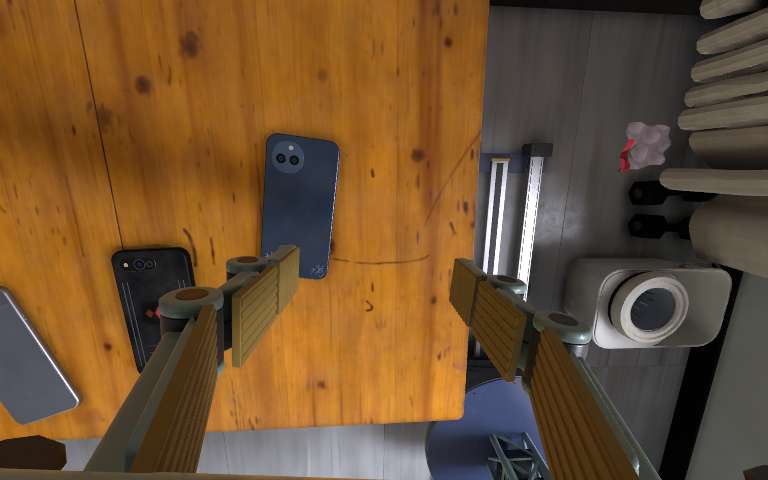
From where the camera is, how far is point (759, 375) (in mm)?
1005

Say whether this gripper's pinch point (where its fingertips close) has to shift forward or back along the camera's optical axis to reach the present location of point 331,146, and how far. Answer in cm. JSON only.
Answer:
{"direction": "forward", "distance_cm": 10.9}

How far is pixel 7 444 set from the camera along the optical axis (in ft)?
0.108

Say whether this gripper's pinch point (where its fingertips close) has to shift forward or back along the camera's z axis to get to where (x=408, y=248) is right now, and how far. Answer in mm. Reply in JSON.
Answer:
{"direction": "forward", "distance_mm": 145}

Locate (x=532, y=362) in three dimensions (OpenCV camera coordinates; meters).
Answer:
(0.061, 0.051, 0.126)

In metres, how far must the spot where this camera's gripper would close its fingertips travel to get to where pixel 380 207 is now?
0.147

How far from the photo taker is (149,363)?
0.090 metres

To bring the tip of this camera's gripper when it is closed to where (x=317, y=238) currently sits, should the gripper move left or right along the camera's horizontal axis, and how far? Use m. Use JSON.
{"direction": "left", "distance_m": 0.066}

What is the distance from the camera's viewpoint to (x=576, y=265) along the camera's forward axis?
1062mm

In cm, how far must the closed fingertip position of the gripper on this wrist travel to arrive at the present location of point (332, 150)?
16.8

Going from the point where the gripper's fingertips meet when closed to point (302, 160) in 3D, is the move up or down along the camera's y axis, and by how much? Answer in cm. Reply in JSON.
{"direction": "up", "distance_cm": 10.8}

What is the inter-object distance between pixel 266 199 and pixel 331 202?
6.6cm

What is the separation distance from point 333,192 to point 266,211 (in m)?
0.072

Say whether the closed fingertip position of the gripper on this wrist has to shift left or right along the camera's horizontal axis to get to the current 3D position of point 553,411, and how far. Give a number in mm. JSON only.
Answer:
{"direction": "right", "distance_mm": 58}

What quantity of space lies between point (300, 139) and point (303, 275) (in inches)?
5.58

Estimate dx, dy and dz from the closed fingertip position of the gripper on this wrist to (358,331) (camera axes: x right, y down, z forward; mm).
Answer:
(-25, 80, 163)

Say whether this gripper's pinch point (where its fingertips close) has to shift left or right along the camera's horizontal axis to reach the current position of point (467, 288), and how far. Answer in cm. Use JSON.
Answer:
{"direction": "right", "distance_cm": 5.5}

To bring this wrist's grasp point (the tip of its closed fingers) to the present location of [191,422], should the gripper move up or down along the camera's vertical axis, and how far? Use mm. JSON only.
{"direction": "down", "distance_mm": 17}

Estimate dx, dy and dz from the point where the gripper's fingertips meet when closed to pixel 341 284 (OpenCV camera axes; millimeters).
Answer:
(-44, 22, 149)

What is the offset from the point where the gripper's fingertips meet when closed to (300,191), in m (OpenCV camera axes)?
(-0.081, -0.078, 0.116)
